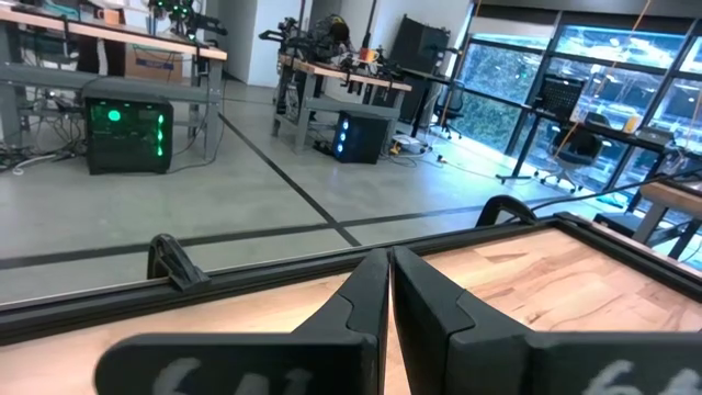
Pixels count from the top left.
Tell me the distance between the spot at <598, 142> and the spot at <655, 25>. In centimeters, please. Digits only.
125.4
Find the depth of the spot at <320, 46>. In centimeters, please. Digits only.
255.3
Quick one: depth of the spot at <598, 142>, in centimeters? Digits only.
350.2
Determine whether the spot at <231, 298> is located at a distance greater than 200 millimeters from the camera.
yes
